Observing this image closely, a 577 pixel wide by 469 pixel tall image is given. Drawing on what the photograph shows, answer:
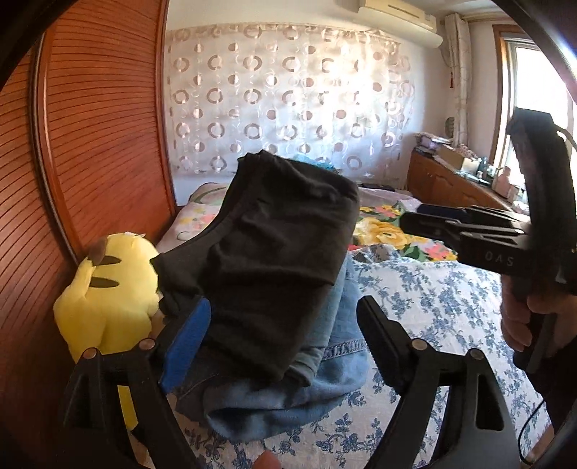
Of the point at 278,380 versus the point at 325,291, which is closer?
the point at 278,380

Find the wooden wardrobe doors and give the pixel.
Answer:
(90, 144)

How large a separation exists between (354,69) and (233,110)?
1136 mm

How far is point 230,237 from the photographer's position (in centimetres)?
20.2

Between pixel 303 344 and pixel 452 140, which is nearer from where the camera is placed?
pixel 303 344

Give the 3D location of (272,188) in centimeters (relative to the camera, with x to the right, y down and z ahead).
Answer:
(-1.2, -5.8, 23.1)

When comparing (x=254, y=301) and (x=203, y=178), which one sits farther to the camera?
(x=203, y=178)

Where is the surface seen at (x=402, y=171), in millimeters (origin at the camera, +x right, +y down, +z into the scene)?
(1230, -736, 1973)

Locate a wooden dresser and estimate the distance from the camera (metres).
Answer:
(454,184), 1.363 metres

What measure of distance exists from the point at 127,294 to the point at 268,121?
1.772 meters

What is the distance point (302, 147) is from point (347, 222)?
1.873 meters

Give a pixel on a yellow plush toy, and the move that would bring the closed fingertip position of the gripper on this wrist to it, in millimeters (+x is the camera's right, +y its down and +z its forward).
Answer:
(105,296), offset (-401, 85, 244)

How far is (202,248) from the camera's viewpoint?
7.34 inches

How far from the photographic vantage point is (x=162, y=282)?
6.07 inches

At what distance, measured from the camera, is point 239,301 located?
15.5 cm

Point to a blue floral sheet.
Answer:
[433,310]

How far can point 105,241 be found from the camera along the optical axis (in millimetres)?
440

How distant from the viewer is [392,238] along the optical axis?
96.6 cm

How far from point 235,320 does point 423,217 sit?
0.539 ft

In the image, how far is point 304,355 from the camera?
151mm

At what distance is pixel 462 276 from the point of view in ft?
1.170
